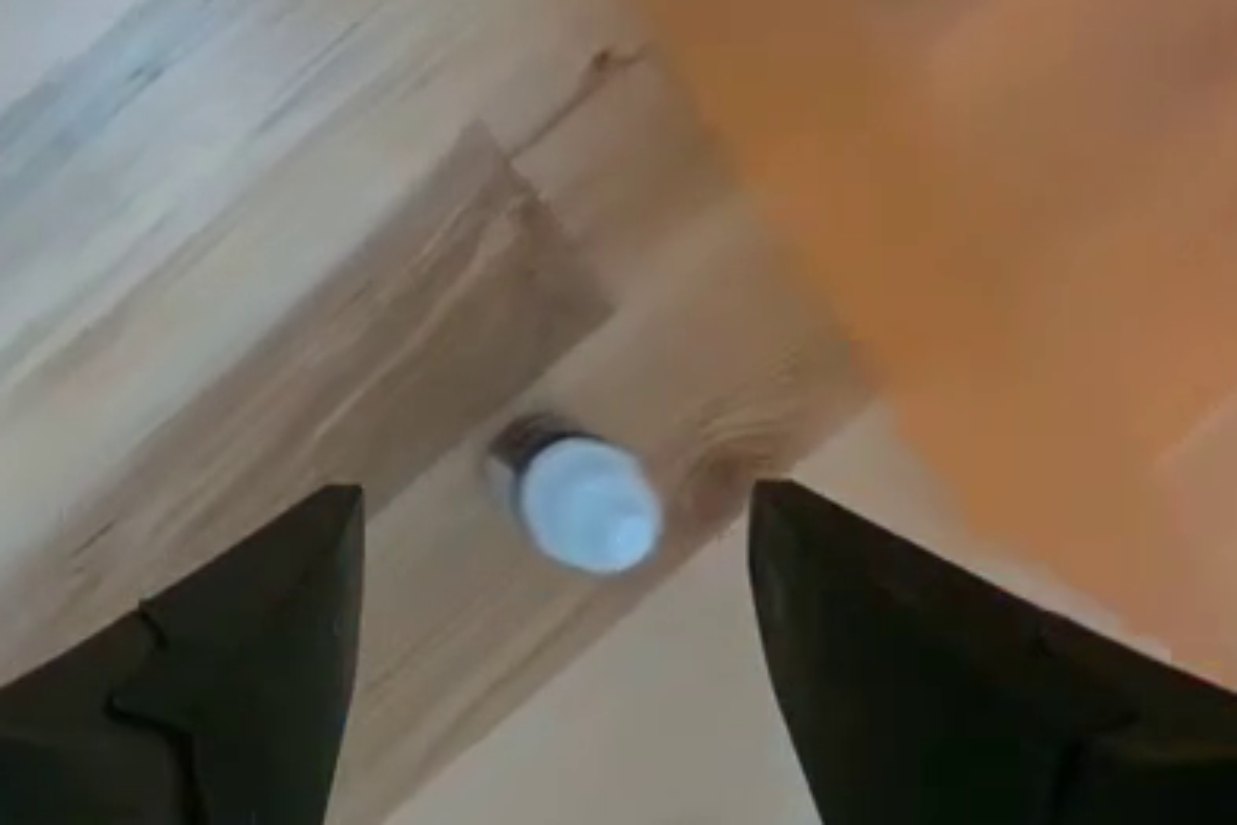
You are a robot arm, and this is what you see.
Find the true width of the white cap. 1.8 cm
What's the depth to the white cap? 13.7 cm
